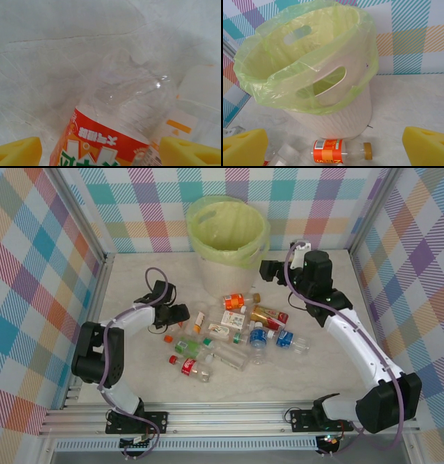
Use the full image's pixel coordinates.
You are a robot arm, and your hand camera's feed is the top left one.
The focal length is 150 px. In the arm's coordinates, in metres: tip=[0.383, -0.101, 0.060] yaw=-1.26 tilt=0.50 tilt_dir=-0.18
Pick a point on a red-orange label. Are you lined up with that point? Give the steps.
Red-orange label: pixel (105, 148)
Spot straight below the gripper: (100, 144)
Gap right in the image: about -0.002 m
Gap up in the image: about 0.006 m, ignoring height (the point only appears below the landing spot because of the viewpoint)
Image right, in the arm's axes = (cos(yaw), sin(yaw)) = (cos(-1.26), sin(-1.26)) = (0.306, -0.952)
Image up, in the arm's axes = (-sin(yaw), cos(yaw)) = (0.952, 0.306)
Move = gap right * image right + gap up * image up = -0.002 * (0.306, -0.952) + 0.006 * (0.952, 0.306) = (0.005, 0.004) m
New position = tip + move = (0.383, -0.101) + (0.005, 0.004) = (0.388, -0.097) m
Length of the move = sqrt(0.005^2 + 0.004^2) = 0.006 m
Lined up (within 0.02 m)? 0.006 < 0.02, so yes
